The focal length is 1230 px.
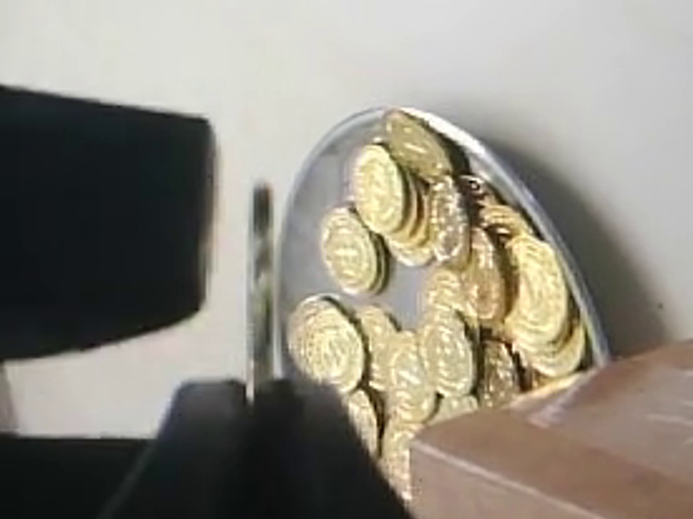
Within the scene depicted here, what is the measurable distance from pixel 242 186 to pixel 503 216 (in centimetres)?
19.8

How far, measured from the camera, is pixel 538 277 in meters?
0.400

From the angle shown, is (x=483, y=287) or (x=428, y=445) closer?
(x=428, y=445)

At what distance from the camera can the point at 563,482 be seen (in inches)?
10.66

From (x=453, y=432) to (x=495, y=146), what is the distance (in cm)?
14.8

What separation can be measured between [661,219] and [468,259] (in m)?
0.081

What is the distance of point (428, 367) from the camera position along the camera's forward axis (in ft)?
1.538

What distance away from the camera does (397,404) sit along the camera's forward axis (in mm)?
494

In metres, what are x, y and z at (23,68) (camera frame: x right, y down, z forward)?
(-0.219, -0.129, 0.819)

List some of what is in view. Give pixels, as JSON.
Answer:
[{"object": "coin", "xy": [262, 274]}]

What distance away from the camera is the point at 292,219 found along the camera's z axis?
20.92 inches

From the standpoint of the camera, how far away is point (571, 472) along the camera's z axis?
0.274 meters

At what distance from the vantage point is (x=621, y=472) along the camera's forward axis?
270mm

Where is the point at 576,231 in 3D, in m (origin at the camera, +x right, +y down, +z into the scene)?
(0.073, -0.009, 0.402)

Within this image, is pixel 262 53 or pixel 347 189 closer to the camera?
pixel 347 189

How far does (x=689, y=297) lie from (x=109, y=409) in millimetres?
483

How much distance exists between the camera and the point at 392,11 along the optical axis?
461 mm
